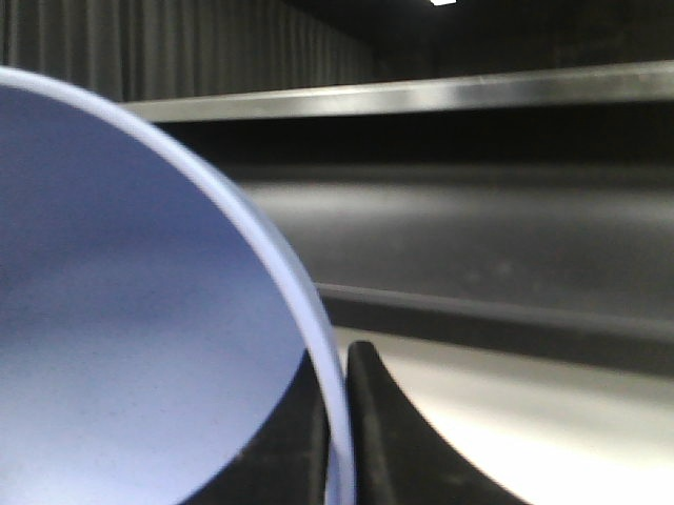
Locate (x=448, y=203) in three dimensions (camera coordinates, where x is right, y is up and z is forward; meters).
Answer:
(0.065, 0.023, 0.315)

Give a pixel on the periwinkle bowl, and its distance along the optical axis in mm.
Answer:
(126,316), 146 mm

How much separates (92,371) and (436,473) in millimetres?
117

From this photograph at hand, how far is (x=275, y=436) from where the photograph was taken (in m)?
0.078

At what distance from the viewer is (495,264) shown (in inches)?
11.39

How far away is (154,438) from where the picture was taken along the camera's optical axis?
146 mm

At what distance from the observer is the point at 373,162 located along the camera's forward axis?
0.344m

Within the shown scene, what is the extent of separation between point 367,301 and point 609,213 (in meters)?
0.139

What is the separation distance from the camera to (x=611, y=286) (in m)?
0.263

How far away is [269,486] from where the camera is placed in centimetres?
6.5

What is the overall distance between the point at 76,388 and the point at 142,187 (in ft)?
0.214

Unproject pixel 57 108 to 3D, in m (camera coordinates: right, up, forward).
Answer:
(-0.060, 0.028, 0.110)

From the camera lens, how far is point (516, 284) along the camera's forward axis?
0.920 feet

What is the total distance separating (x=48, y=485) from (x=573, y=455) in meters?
0.279

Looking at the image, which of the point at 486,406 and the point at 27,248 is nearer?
the point at 27,248

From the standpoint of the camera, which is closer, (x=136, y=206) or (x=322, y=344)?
(x=322, y=344)

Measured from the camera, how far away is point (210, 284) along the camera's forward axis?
0.137 meters

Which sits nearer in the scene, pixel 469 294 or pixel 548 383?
pixel 469 294
